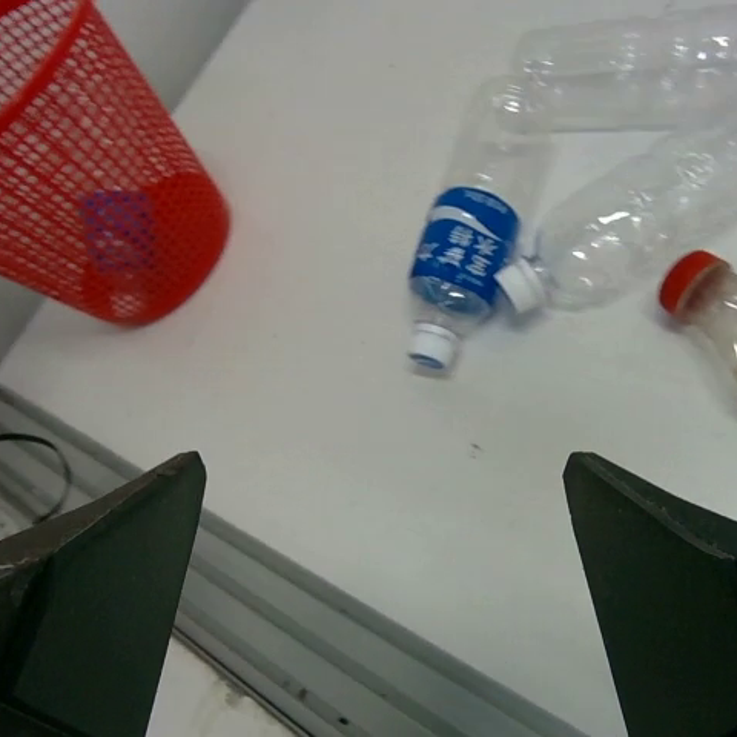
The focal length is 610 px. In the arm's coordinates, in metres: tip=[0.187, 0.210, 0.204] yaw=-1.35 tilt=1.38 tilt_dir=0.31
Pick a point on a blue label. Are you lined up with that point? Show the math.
Blue label: pixel (472, 226)
Spot straight below the gripper: (557, 598)
Error right in the picture ≈ -0.012 m
Error up in the picture ≈ 0.223 m
Picture right, in the arm's axes = (cos(yaw), sin(yaw)) = (cos(-1.35), sin(-1.35)) = (0.219, -0.976)
Picture up, in the arm's axes = (-sin(yaw), cos(yaw)) = (0.976, 0.219)
Move = error right × picture right + error up × picture up = -0.012 × (0.219, -0.976) + 0.223 × (0.976, 0.219) = (0.215, 0.061) m
New position = tip + move = (0.187, 0.210) + (0.215, 0.061) = (0.402, 0.271) m
Length of the move = √(0.215² + 0.061²) = 0.223 m
Lined up (within 0.02 m)? 0.223 ≥ 0.02, so no
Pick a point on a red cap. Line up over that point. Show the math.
Red cap: pixel (694, 264)
Spot straight below the gripper: (557, 598)
Error right in the picture ≈ 0.108 m
Error up in the picture ≈ 0.166 m
Picture right, in the arm's axes = (cos(yaw), sin(yaw)) = (cos(-1.35), sin(-1.35)) = (0.219, -0.976)
Picture up, in the arm's axes = (-sin(yaw), cos(yaw)) = (0.976, 0.219)
Move = error right × picture right + error up × picture up = 0.108 × (0.219, -0.976) + 0.166 × (0.976, 0.219) = (0.186, -0.069) m
New position = tip + move = (0.187, 0.210) + (0.186, -0.069) = (0.373, 0.141) m
Length of the move = √(0.186² + (-0.069)²) = 0.198 m
Lined up before the move (within 0.02 m)? 0.198 ≥ 0.02, so no
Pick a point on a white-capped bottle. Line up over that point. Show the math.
White-capped bottle: pixel (667, 69)
Spot straight below the gripper: (557, 598)
Error right in the picture ≈ 0.133 m
Error up in the picture ≈ 0.345 m
Picture right, in the arm's axes = (cos(yaw), sin(yaw)) = (cos(-1.35), sin(-1.35)) = (0.219, -0.976)
Picture up, in the arm's axes = (-sin(yaw), cos(yaw)) = (0.976, 0.219)
Move = error right × picture right + error up × picture up = 0.133 × (0.219, -0.976) + 0.345 × (0.976, 0.219) = (0.366, -0.054) m
New position = tip + move = (0.187, 0.210) + (0.366, -0.054) = (0.553, 0.156) m
Length of the move = √(0.366² + (-0.054)²) = 0.370 m
Lined up before the move (within 0.02 m)? 0.370 ≥ 0.02, so no
